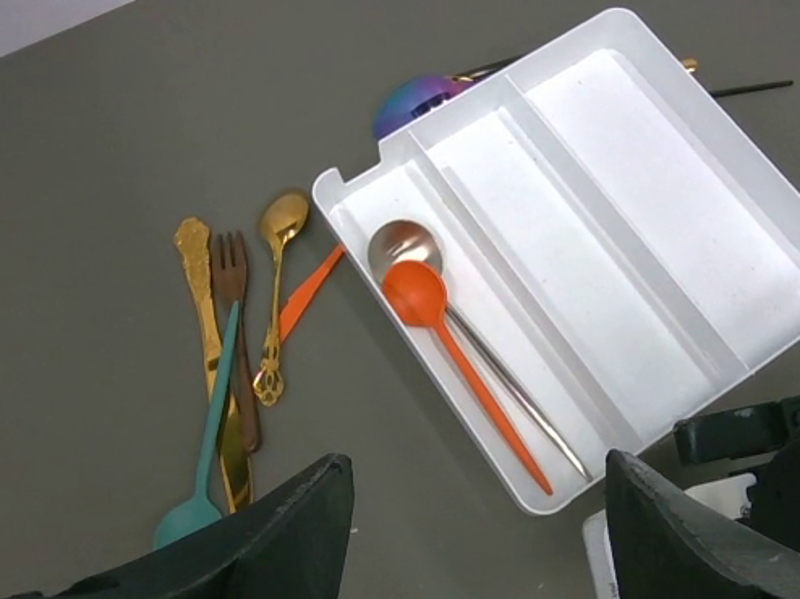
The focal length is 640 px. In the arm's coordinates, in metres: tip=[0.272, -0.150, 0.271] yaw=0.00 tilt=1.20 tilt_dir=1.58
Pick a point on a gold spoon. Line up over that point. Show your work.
Gold spoon: pixel (285, 216)
Going straight down, the gripper lands at: (491, 550)
Gap right in the picture ≈ -0.146 m
Gap up in the picture ≈ 0.230 m
Picture right, in the arm's axes = (cos(yaw), sin(yaw)) = (cos(0.00), sin(0.00)) = (1.000, 0.000)
Picture up, in the arm's axes = (-sin(yaw), cos(yaw)) = (0.000, 1.000)
Move = gap right × picture right + gap up × picture up = -0.146 × (1.000, 0.000) + 0.230 × (0.000, 1.000) = (-0.146, 0.230) m
Target = tip + move = (0.272, -0.150) + (-0.146, 0.230) = (0.126, 0.080) m
Distance to move = √((-0.146)² + 0.230²) = 0.272 m
Lined up before the move (within 0.02 m)? 0.272 ≥ 0.02, so no
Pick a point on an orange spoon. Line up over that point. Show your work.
Orange spoon: pixel (415, 288)
Going straight down, the gripper lands at: (491, 550)
Gap right in the picture ≈ -0.048 m
Gap up in the picture ≈ 0.161 m
Picture right, in the arm's axes = (cos(yaw), sin(yaw)) = (cos(0.00), sin(0.00)) = (1.000, 0.000)
Picture up, in the arm's axes = (-sin(yaw), cos(yaw)) = (0.000, 1.000)
Move = gap right × picture right + gap up × picture up = -0.048 × (1.000, 0.000) + 0.161 × (0.000, 1.000) = (-0.048, 0.161) m
Target = tip + move = (0.272, -0.150) + (-0.048, 0.161) = (0.224, 0.011) m
Distance to move = √((-0.048)² + 0.161²) = 0.168 m
Lined up before the move (within 0.02 m)? 0.168 ≥ 0.02, so no
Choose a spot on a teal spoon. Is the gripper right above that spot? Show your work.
Teal spoon: pixel (195, 514)
Going straight down, the gripper lands at: (491, 550)
Gap right in the picture ≈ -0.185 m
Gap up in the picture ≈ 0.021 m
Picture right, in the arm's axes = (cos(yaw), sin(yaw)) = (cos(0.00), sin(0.00)) = (1.000, 0.000)
Picture up, in the arm's axes = (-sin(yaw), cos(yaw)) = (0.000, 1.000)
Move = gap right × picture right + gap up × picture up = -0.185 × (1.000, 0.000) + 0.021 × (0.000, 1.000) = (-0.185, 0.021) m
Target = tip + move = (0.272, -0.150) + (-0.185, 0.021) = (0.087, -0.129) m
Distance to move = √((-0.185)² + 0.021²) = 0.186 m
Lined up (within 0.02 m)? 0.186 ≥ 0.02, so no
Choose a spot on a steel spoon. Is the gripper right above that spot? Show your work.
Steel spoon: pixel (400, 240)
Going straight down, the gripper lands at: (491, 550)
Gap right in the picture ≈ -0.059 m
Gap up in the picture ≈ 0.194 m
Picture right, in the arm's axes = (cos(yaw), sin(yaw)) = (cos(0.00), sin(0.00)) = (1.000, 0.000)
Picture up, in the arm's axes = (-sin(yaw), cos(yaw)) = (0.000, 1.000)
Move = gap right × picture right + gap up × picture up = -0.059 × (1.000, 0.000) + 0.194 × (0.000, 1.000) = (-0.059, 0.194) m
Target = tip + move = (0.272, -0.150) + (-0.059, 0.194) = (0.213, 0.044) m
Distance to move = √((-0.059)² + 0.194²) = 0.203 m
Lined up (within 0.02 m)? 0.203 ≥ 0.02, so no
